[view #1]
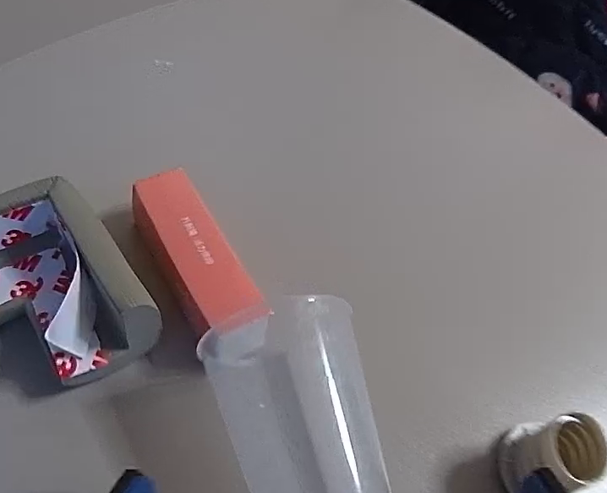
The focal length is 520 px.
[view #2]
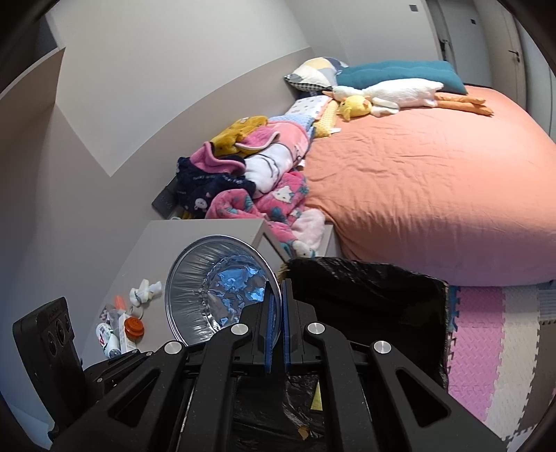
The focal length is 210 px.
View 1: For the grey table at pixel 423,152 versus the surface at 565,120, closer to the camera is the grey table at pixel 423,152.
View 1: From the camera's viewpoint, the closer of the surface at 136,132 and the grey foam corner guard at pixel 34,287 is the grey foam corner guard at pixel 34,287.
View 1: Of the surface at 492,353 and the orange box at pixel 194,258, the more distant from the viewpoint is the surface at 492,353.
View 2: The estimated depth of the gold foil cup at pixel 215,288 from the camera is 14 cm.
